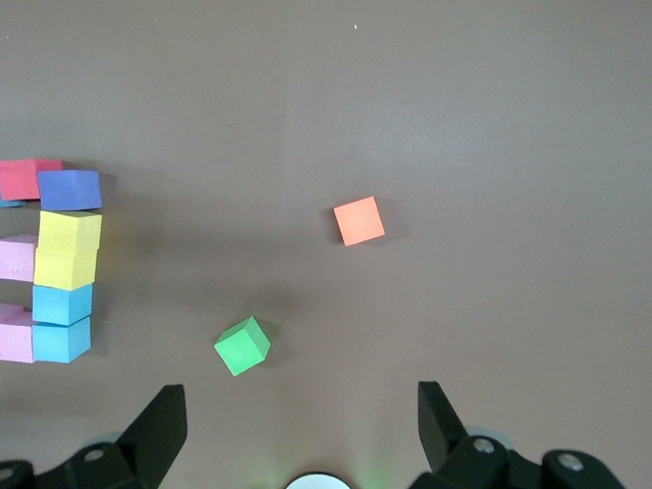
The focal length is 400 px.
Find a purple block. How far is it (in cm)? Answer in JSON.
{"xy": [16, 326], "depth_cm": 63.6}
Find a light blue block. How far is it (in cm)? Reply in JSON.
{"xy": [57, 306], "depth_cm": 63.5}
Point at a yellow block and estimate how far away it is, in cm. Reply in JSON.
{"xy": [71, 233], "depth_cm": 60.8}
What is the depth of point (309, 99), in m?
0.621
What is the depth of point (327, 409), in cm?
70.8
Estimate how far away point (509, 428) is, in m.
0.702
